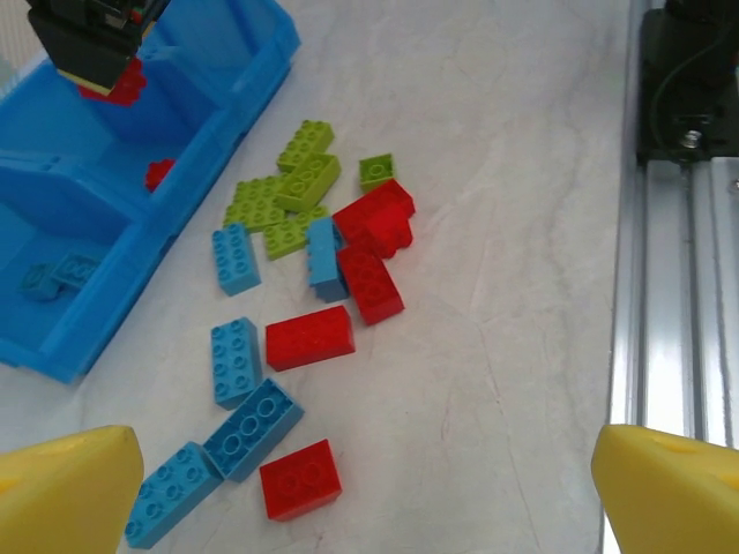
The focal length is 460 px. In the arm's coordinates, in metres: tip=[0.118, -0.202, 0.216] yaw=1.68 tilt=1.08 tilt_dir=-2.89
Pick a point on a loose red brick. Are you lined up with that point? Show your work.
Loose red brick: pixel (300, 479)
Spot straight below the gripper: (458, 540)
Gap right in the image ≈ -0.090 m
Gap up in the image ≈ 0.034 m
Image right, in the arm's axes = (cos(yaw), sin(yaw)) = (cos(1.68), sin(1.68)) = (-0.109, 0.994)
Image up, in the arm's axes = (-sin(yaw), cos(yaw)) = (-0.994, -0.109)
Move = gap right × image right + gap up × image up = -0.090 × (-0.109, 0.994) + 0.034 × (-0.994, -0.109) = (-0.024, -0.093) m
Goal = tip + move = (0.118, -0.202) + (-0.024, -0.093) = (0.094, -0.295) m
Distance to move = √((-0.024)² + (-0.093)²) = 0.096 m
Lined up (within 0.02 m)? 0.096 ≥ 0.02, so no
